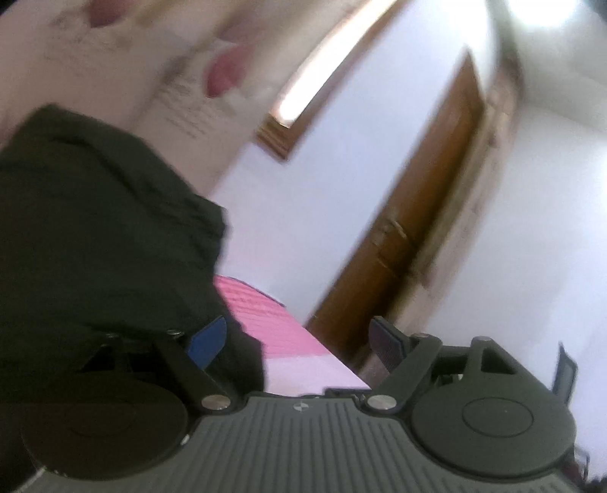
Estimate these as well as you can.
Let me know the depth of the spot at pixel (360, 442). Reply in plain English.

I'd say 1.9 inches.

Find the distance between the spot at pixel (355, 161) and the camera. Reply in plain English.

Around 35.4 inches.

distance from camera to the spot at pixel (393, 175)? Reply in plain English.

41.8 inches, roughly.

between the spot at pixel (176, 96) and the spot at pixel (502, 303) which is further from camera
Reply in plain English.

That would be the spot at pixel (502, 303).

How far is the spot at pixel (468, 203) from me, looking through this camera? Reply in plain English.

It's roughly 54.9 inches from the lens.

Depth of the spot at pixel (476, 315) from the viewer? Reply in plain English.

Its depth is about 59.8 inches.

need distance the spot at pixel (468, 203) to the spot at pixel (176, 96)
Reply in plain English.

Around 60.0 inches, point to point.

